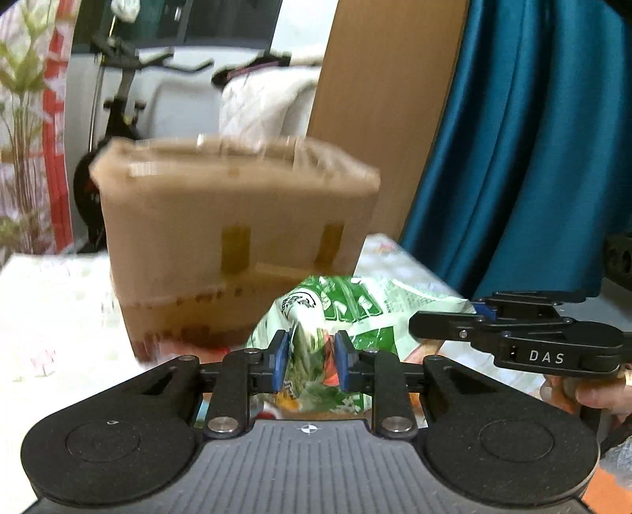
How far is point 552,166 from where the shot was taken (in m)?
0.436

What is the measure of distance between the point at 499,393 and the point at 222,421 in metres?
0.070

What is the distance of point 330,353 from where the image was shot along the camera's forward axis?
123 mm

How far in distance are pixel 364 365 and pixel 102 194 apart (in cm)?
22.0

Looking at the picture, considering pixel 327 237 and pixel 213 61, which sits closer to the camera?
pixel 327 237

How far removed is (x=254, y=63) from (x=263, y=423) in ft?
3.627

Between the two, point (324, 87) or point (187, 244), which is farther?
point (324, 87)

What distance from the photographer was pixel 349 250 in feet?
1.146

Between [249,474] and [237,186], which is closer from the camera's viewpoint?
[249,474]

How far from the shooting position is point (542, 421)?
4.7cm

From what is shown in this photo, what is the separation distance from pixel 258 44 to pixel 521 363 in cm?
154.0

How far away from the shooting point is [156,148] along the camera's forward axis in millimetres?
343

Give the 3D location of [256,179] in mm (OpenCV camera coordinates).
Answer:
(-49, -74, 240)

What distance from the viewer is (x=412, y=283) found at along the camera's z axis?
0.568 meters

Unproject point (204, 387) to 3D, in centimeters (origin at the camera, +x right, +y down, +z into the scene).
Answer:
(-3.8, 4.1, 9.1)

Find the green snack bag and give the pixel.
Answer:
(340,312)

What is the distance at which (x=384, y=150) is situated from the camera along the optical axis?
687 mm

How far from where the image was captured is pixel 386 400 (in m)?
0.068
